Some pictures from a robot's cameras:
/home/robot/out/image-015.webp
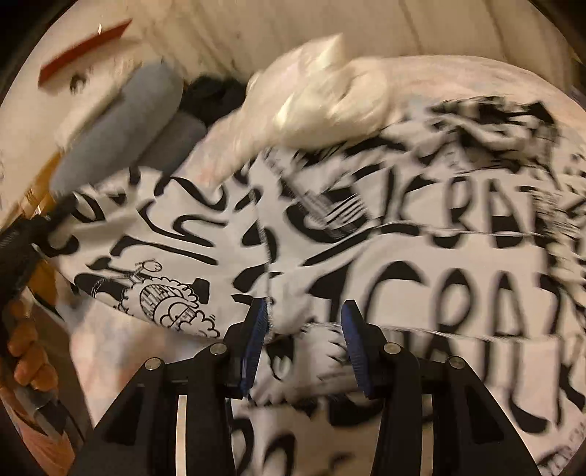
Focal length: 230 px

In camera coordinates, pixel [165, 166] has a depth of 935 millimeters.
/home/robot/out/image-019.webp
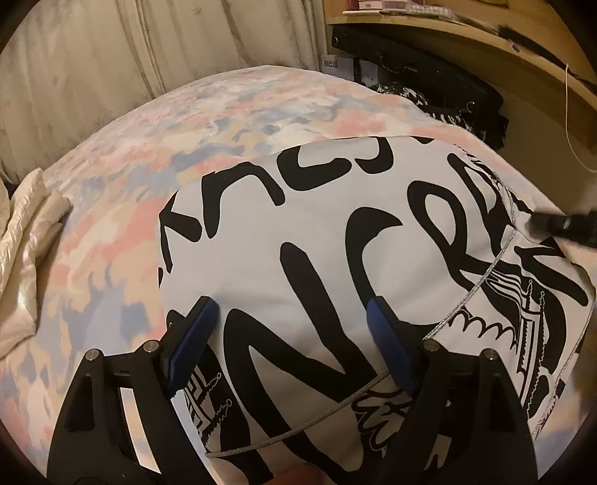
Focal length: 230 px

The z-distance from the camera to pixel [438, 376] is 54 millimeters.
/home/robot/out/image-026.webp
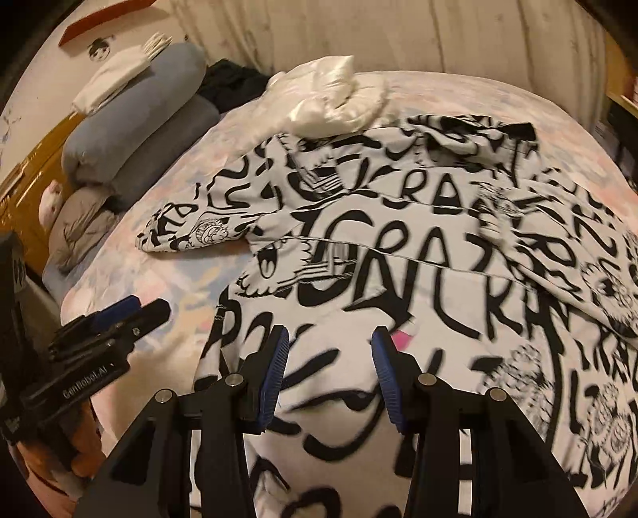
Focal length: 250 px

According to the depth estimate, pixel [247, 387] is 70 millimeters from the camera.
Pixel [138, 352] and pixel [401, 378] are 425 millimeters apart.
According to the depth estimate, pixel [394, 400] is 76 millimeters from the camera.
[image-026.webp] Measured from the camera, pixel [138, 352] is 307 millimeters away.
